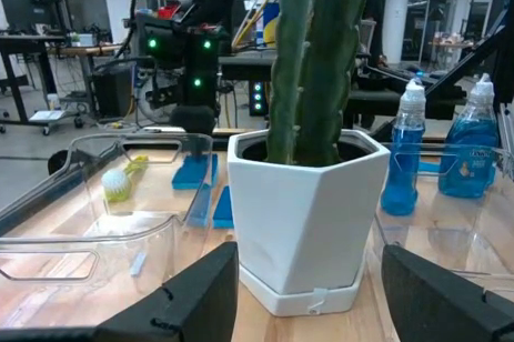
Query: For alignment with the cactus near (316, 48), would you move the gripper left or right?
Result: Easy: right.
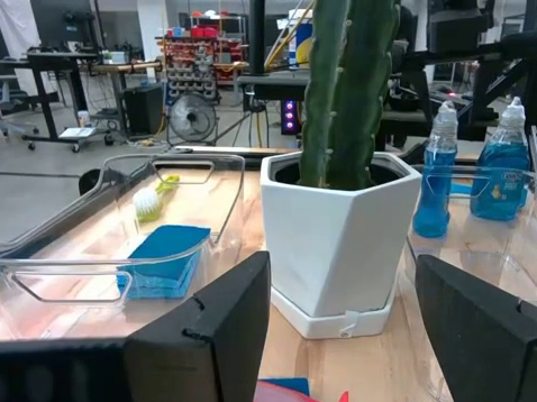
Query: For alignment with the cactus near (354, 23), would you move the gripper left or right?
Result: Easy: right.
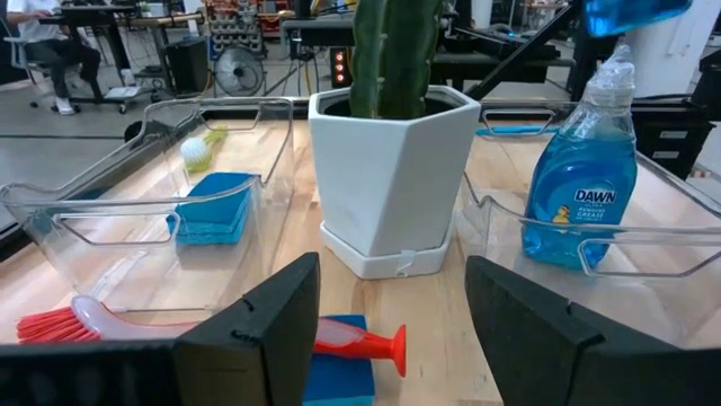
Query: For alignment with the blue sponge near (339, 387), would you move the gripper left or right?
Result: Easy: left.
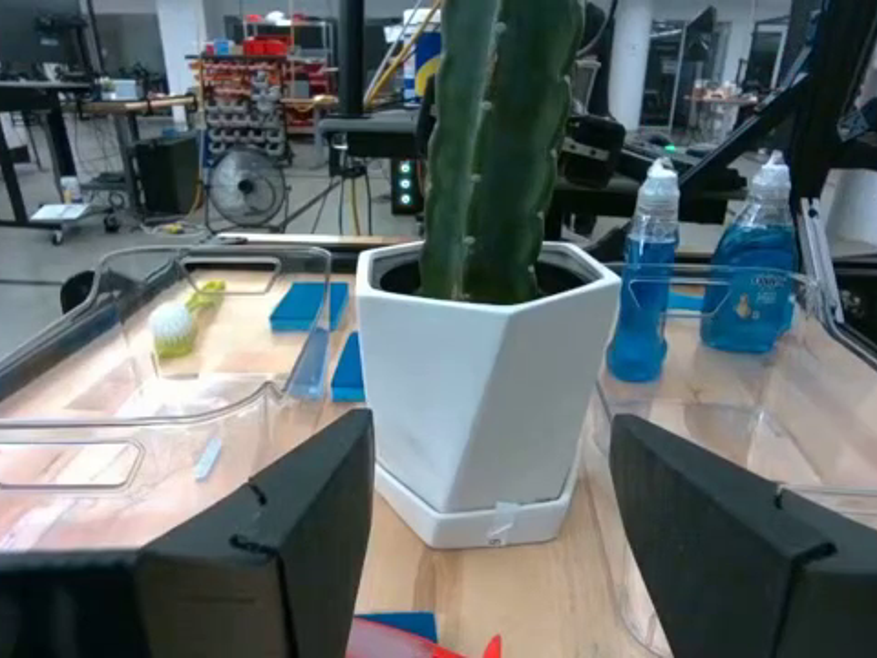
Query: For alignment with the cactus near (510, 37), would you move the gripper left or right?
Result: Easy: right.
